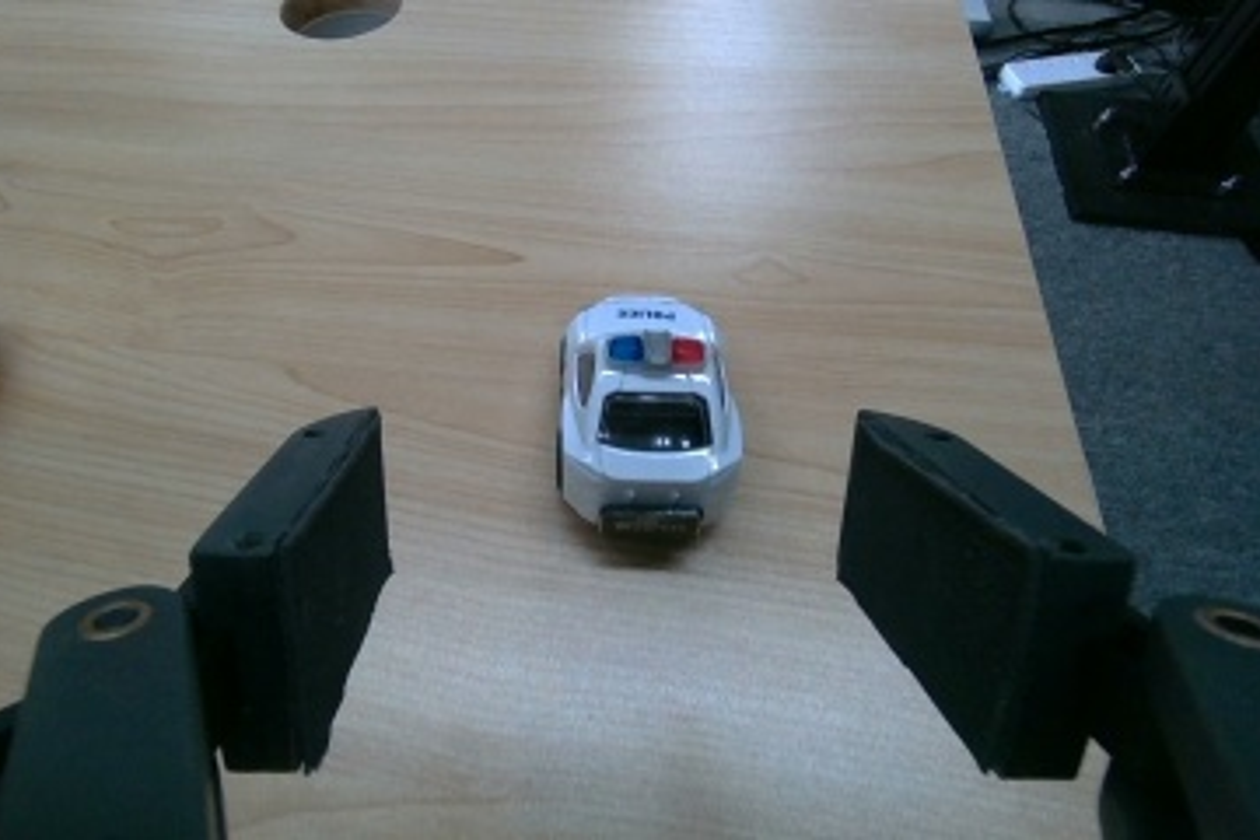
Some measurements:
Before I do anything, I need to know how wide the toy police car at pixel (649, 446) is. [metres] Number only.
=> 0.038
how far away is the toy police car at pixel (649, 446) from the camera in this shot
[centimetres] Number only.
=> 16.2
